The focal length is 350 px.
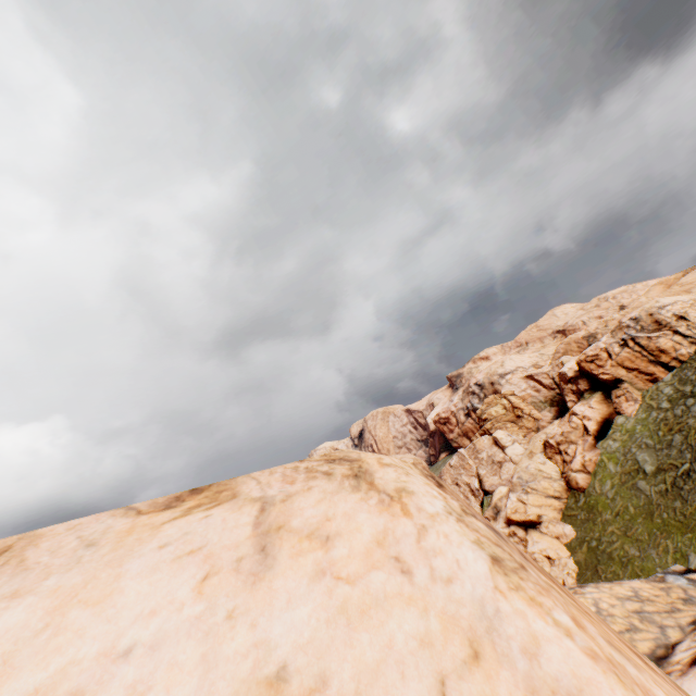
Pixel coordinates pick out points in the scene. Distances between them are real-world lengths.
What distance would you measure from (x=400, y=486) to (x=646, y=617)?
547 centimetres

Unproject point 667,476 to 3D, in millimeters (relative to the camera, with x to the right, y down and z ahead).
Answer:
(22700, 9165, 24750)

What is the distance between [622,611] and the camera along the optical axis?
650cm

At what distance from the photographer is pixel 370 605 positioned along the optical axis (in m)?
3.27

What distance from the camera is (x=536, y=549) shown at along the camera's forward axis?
97.7ft

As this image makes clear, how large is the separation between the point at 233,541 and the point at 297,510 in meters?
0.85

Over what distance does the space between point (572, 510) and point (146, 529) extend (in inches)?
1435

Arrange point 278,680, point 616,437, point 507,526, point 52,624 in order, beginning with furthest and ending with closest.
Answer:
point 507,526 → point 616,437 → point 52,624 → point 278,680

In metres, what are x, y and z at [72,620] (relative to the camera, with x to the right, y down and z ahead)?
(-2.30, 2.28, 2.91)

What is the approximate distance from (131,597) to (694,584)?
9761 mm

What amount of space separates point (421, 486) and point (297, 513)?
1.95m

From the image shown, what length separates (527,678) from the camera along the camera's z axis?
9.14ft

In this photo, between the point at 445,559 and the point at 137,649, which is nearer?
the point at 137,649

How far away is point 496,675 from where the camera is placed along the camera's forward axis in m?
2.78

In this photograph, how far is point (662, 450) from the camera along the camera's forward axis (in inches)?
1038

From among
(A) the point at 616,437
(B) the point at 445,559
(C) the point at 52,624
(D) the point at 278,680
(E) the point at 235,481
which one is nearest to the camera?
(D) the point at 278,680

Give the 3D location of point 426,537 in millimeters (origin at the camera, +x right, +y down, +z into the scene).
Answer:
(946, 2277, 4176)

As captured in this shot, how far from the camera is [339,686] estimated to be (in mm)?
2615

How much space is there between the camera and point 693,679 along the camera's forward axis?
4.75m

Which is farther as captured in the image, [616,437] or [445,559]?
[616,437]

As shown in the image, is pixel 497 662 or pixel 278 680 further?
pixel 497 662

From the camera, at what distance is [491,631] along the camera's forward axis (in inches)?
123

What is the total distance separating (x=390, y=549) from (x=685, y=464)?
101 ft
